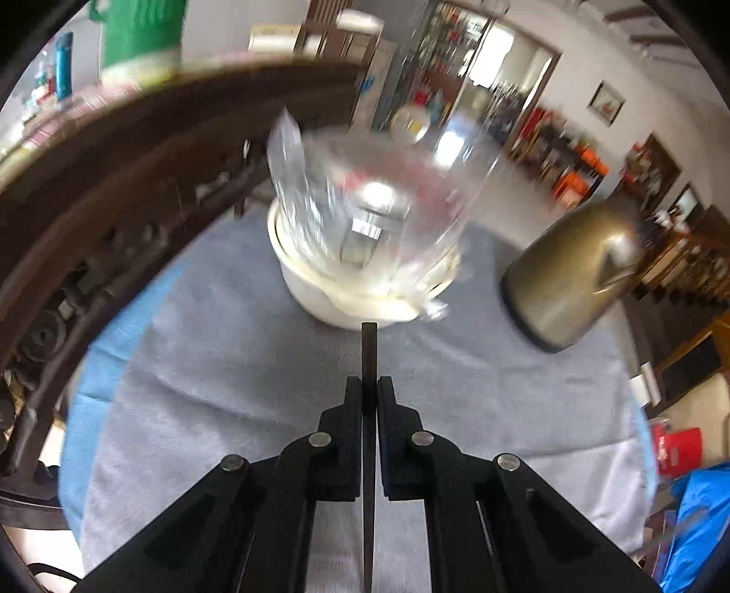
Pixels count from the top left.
Does the spot at pixel <514, 316> fall at a range of less than 70cm from the camera?
Answer:
Yes.
The spot at pixel <541, 156>: less than 200cm from camera?
Answer:
No.
Out of the spot at pixel <577, 213> and the spot at pixel <231, 384>, which is closer in?
Answer:
The spot at pixel <231, 384>.
How far away does the spot at pixel <226, 272> sit from the point where this was shot? Roughly is fine.
Answer:
29cm.
How far does the camera sit from the spot at pixel <293, 410>? Roughly is fine.
Answer:
23cm.
Checking: how far is the spot at pixel <577, 213> from the spot at pixel <294, 320>? Roughly is fine.
Answer:
37cm.
How far is the spot at pixel <514, 316> located from the spot at pixel <231, 384>? Roughly is fine.
Answer:
37cm.
Depth estimate for the spot at pixel <294, 320>, please. Roughly is fine.
Answer:
28cm.
